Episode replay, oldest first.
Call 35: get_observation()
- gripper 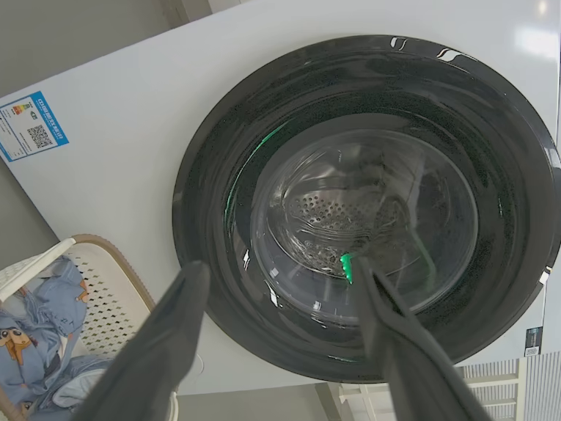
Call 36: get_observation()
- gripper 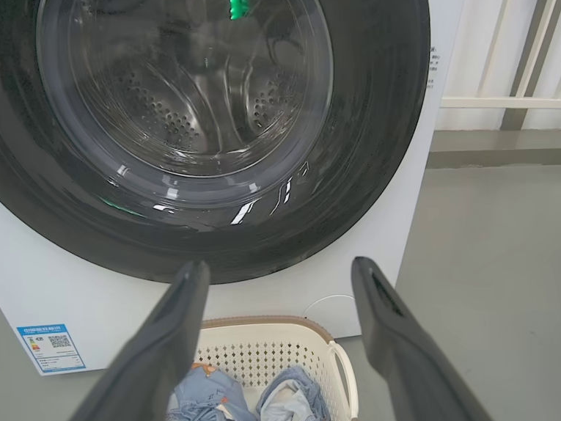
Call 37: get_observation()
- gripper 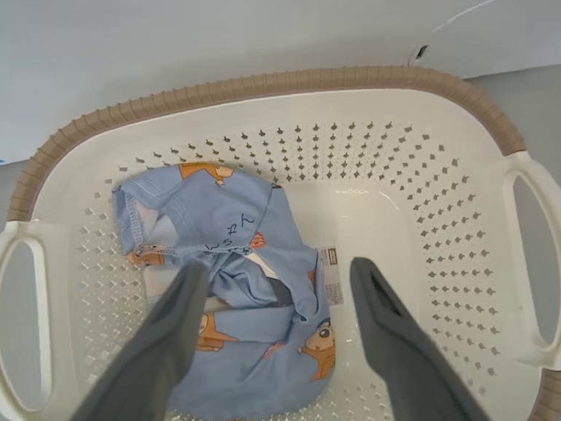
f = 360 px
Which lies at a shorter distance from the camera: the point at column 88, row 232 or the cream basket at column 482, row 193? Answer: The cream basket at column 482, row 193.
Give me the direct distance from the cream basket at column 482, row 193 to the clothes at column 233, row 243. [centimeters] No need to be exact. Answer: Approximately 17 centimeters.
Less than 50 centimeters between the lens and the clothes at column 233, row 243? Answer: Yes.
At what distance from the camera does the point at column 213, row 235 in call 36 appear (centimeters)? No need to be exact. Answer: Approximately 45 centimeters.
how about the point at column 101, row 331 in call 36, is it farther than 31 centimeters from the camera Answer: Yes.
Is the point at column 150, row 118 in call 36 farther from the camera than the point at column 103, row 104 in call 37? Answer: Yes.
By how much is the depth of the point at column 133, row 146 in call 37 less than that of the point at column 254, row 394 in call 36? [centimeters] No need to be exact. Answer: 33 centimeters.
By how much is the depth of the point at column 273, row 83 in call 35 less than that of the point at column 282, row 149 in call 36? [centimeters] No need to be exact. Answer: 9 centimeters.
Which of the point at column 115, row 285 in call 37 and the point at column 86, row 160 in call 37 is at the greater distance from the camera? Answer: The point at column 115, row 285 in call 37.
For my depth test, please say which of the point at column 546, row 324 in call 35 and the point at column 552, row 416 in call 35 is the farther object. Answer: The point at column 552, row 416 in call 35.
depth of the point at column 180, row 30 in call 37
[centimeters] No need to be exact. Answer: Approximately 19 centimeters.
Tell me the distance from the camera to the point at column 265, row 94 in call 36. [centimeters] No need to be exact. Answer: Approximately 43 centimeters.
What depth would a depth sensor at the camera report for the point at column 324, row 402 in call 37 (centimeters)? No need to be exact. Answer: Approximately 27 centimeters.
